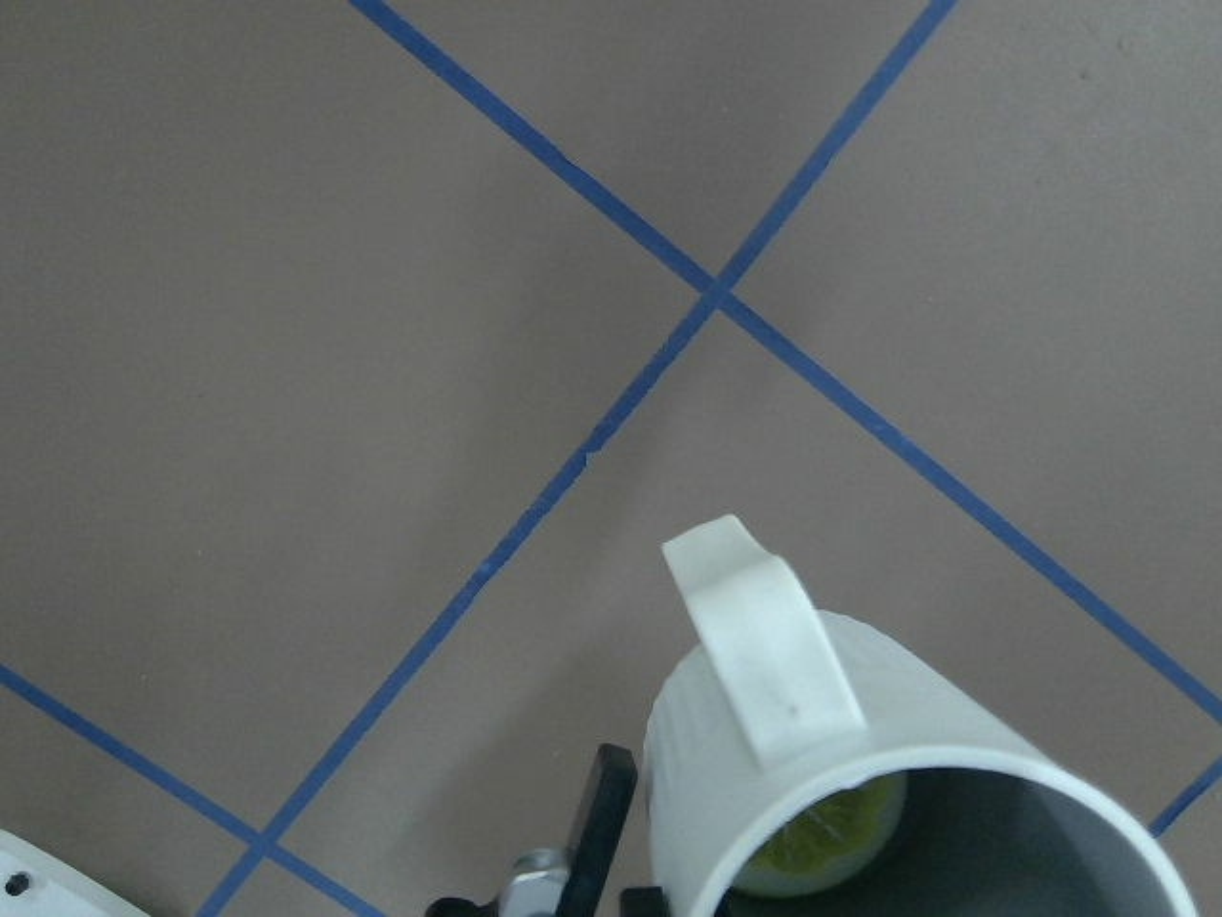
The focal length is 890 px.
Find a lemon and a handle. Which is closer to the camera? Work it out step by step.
Lemon: pixel (825, 845), depth ~ 22.6 cm
Handle: pixel (757, 621), depth ~ 15.7 cm
Compare the depths: 15.7 < 22.6
Answer: handle
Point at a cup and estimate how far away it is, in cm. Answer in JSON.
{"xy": [795, 705], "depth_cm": 15.0}
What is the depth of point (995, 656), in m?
0.482
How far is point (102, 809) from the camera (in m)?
0.495
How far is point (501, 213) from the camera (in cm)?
42.8
